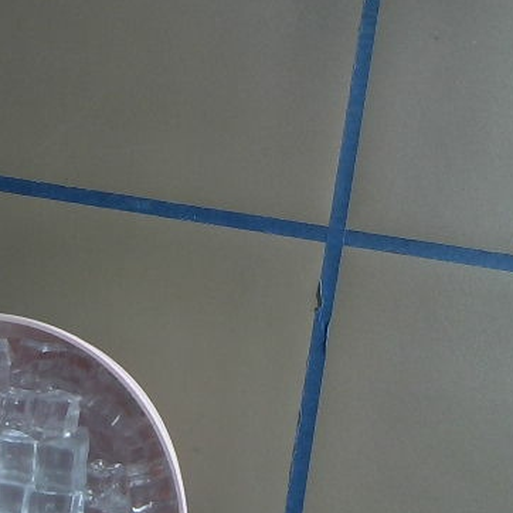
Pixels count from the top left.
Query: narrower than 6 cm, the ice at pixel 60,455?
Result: yes
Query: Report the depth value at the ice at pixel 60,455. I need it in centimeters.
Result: It's roughly 34.3 cm from the lens.
